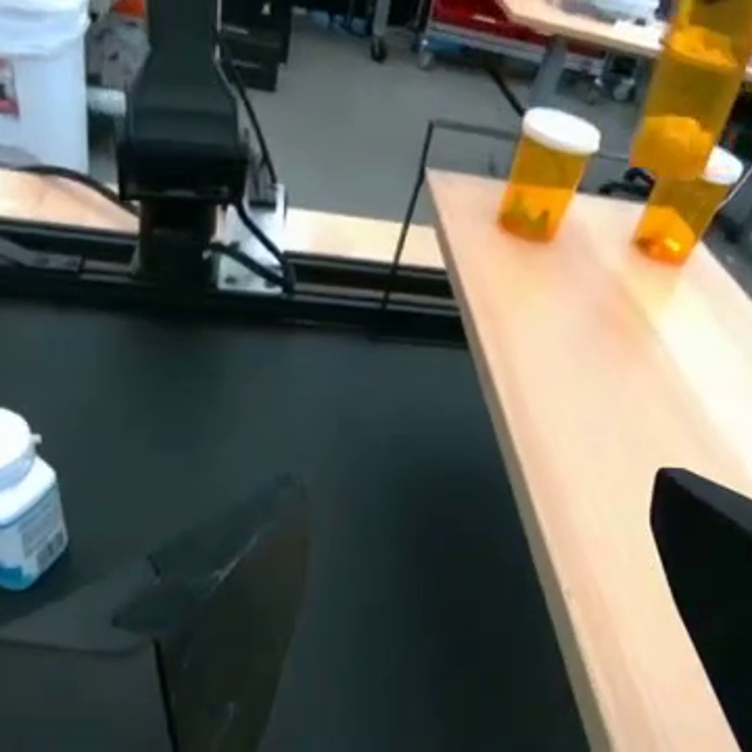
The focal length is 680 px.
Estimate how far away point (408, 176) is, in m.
2.820
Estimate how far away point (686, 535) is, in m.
0.094
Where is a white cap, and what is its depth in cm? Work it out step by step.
Location: (558, 128)
Opposite edges: (523, 117), (597, 145)
Size in the image = sqrt((597 - 523)**2 + (145 - 117)**2) = 79 px
Actual size ~ 4.5 cm
Distance from the camera = focal length * actual size / size in the image = 680 * 4.5 / 79 = 38.7 cm
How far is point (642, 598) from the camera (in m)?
0.229
